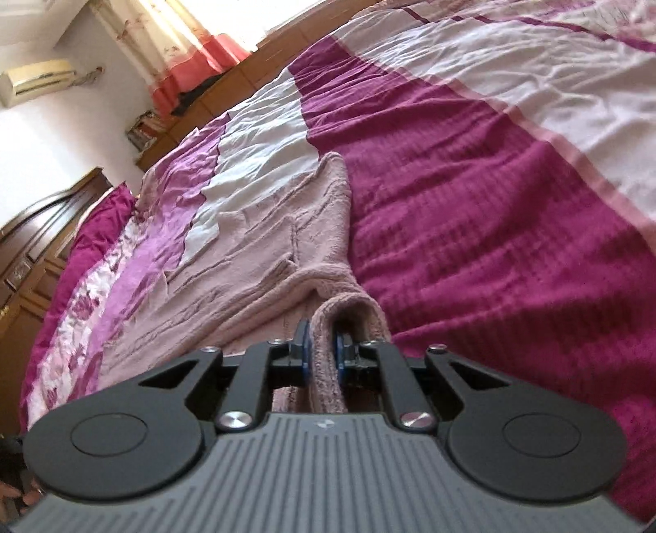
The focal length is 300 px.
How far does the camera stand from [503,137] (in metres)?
0.19

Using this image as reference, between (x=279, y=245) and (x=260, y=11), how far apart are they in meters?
2.91

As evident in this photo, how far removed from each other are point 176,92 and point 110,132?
2.415 ft

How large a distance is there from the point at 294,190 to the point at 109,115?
2.99m

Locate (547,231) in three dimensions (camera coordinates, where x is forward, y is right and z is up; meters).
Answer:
(0.131, 0.116, 0.013)

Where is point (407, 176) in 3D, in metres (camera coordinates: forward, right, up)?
(0.235, 0.064, 0.063)

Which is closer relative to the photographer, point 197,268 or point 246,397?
point 246,397

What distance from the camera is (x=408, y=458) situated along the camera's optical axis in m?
0.04

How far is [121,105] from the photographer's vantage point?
2.19 meters

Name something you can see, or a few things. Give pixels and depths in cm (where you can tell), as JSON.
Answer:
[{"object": "bedspread", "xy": [513, 229], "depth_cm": 14.6}, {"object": "blown-out window", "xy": [229, 16]}]

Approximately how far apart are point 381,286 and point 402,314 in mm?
31

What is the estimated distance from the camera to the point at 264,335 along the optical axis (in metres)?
0.21

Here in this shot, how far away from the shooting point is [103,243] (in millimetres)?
1043

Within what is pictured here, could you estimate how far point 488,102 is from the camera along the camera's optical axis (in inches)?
8.73

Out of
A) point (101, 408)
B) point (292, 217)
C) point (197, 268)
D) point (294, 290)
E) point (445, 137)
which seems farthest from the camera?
point (197, 268)

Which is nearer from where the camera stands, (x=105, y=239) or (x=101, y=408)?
(x=101, y=408)

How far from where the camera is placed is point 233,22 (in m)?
2.01

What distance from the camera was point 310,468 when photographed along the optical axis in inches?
1.70
